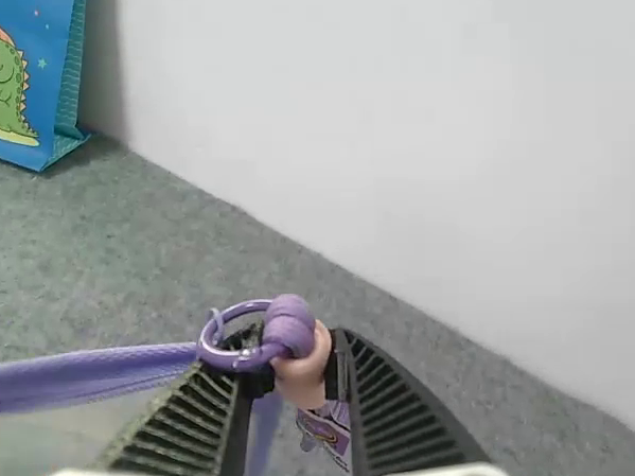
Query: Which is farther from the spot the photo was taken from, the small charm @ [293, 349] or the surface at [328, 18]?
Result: The surface at [328, 18]
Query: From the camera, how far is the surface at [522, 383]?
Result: 43.8 centimetres
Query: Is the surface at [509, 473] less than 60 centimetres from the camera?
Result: Yes
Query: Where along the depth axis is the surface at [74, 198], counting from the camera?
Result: 49.9 centimetres
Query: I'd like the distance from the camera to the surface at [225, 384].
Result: 10.5 centimetres
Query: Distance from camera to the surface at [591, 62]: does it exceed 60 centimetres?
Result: No
